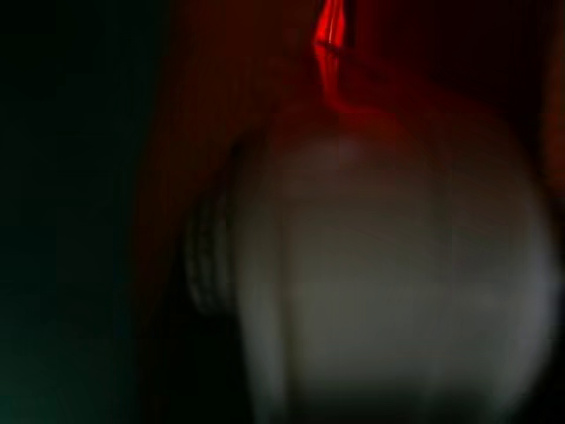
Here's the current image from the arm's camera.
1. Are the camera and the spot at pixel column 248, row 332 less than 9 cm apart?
Yes.
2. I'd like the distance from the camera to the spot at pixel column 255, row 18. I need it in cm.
Maybe 7 cm.
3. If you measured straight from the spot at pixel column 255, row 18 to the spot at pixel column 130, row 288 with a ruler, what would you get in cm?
The distance is about 6 cm.
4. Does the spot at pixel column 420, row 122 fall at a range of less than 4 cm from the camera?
No.
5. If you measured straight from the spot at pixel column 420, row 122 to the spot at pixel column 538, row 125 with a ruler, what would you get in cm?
It's about 2 cm.
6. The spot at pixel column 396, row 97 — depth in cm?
About 7 cm.
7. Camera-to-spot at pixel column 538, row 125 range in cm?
7 cm.
